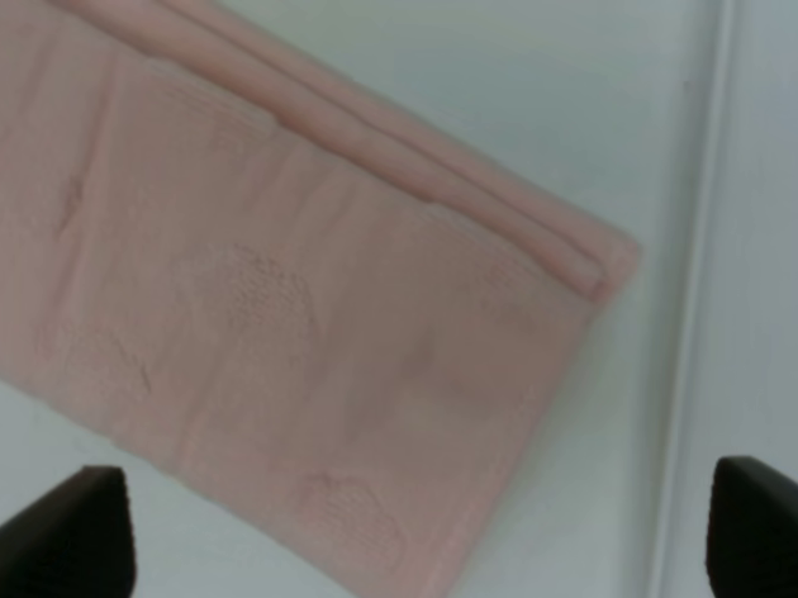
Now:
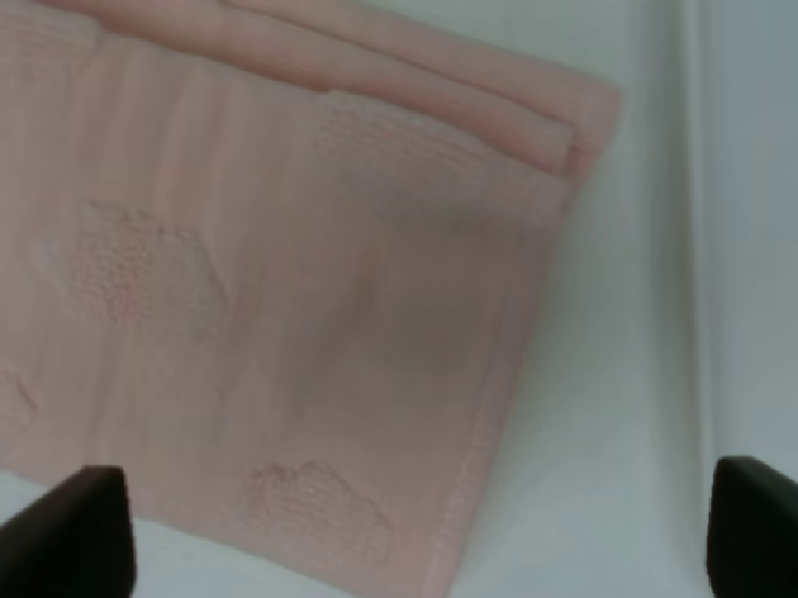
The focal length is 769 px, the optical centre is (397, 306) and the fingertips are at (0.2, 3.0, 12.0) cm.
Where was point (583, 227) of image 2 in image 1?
[595, 342]
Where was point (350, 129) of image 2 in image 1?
[441, 233]
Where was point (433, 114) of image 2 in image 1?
[503, 235]
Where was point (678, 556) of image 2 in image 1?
out of view
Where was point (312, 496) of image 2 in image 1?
[348, 504]
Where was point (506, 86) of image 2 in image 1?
[556, 225]
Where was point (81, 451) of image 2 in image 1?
[175, 431]
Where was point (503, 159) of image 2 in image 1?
[548, 278]
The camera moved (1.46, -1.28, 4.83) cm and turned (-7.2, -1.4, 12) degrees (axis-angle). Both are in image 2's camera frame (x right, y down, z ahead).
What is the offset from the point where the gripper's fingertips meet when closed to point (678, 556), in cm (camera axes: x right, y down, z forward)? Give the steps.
Same point in image 1: out of view, so can't triangulate
Depth by eye ≈ 20.0 cm
Right of the camera = (x − centre x) × depth / focal length = (678 − 397) × 20.0 / 769 = 7.3 cm
Down from the camera = (y − centre y) × depth / focal length = (556 − 306) × 20.0 / 769 = 6.5 cm
From the fingertips = (right, down, depth) − fingertips = (7.3, 6.5, 20.0) − (0.2, 3.0, 12.0) = (7.1, 3.5, 8.0) cm
Is that point where the fingertips would close? no
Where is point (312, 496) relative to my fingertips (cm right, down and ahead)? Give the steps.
Same point in image 1: (348, 504)
Lens distortion: small
Corrected for the turn = (348, 504) rotated by (7.2, 1.4, -12) degrees = (399, 408)
Parallax in y = 408 − 496 = -88 px
Pixels from centre = 408 − 306 = 102 px
Depth = (focal length × move down − pixels from centre × move ahead) / parallax = (769 × (-1.28) − 102 × 4.83) / (-88) = (-984.32 − 492.66) / (-88) = -1476.98 / (-88) = 16.8 cm
Right of the camera = (x − centre x) × depth / focal length = (312 − 397) × 16.8 / 769 = -1.9 cm
Down from the camera = (y − centre y) × depth / focal length = (496 − 306) × 16.8 / 769 = 4.2 cm
From the fingertips = (right, down, depth) − fingertips = (-1.9, 4.2, 16.8) − (0.2, 3.0, 12.0) = (-2.1, 1.2, 4.8) cm
Is that point where the fingertips would close? no
